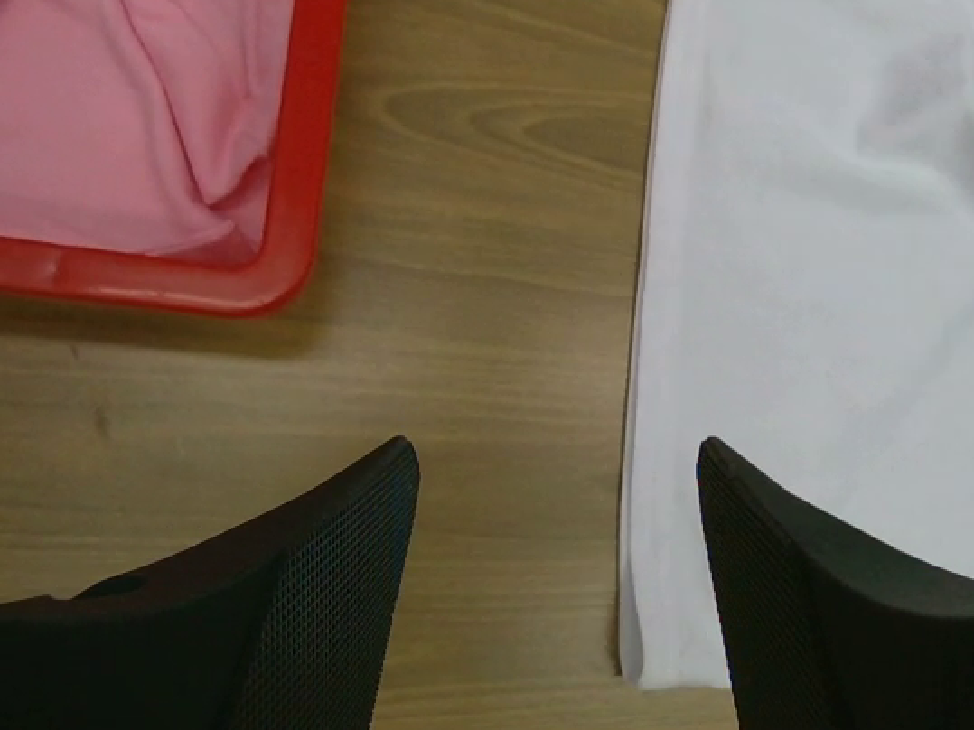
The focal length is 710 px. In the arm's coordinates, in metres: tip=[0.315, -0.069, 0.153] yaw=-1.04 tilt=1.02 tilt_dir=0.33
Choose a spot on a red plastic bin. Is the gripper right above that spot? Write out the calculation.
Red plastic bin: at (33, 266)
Where the gripper would land: (456, 450)
Gap right in the image ≈ -0.118 m
Gap up in the image ≈ 0.046 m
Image right, in the arm's axes = (cos(yaw), sin(yaw)) = (cos(-1.04), sin(-1.04)) = (0.506, -0.862)
Image up, in the arm's axes = (-sin(yaw), cos(yaw)) = (0.862, 0.506)
Move = gap right × image right + gap up × image up = -0.118 × (0.506, -0.862) + 0.046 × (0.862, 0.506) = (-0.020, 0.125) m
Target = tip + move = (0.315, -0.069) + (-0.020, 0.125) = (0.295, 0.056) m
Distance to move = √((-0.020)² + 0.125²) = 0.127 m
Lined up (within 0.02 m)? 0.127 ≥ 0.02, so no
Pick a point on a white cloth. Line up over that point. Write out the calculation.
White cloth: at (897, 282)
Where the gripper would land: (456, 450)
Gap right in the image ≈ 0.215 m
Gap up in the image ≈ 0.082 m
Image right, in the arm's axes = (cos(yaw), sin(yaw)) = (cos(-1.04), sin(-1.04)) = (0.506, -0.862)
Image up, in the arm's axes = (-sin(yaw), cos(yaw)) = (0.862, 0.506)
Move = gap right × image right + gap up × image up = 0.215 × (0.506, -0.862) + 0.082 × (0.862, 0.506) = (0.179, -0.144) m
Target = tip + move = (0.315, -0.069) + (0.179, -0.144) = (0.494, -0.213) m
Distance to move = √(0.179² + (-0.144)²) = 0.230 m
Lined up before moving (within 0.02 m)? 0.230 ≥ 0.02, so no
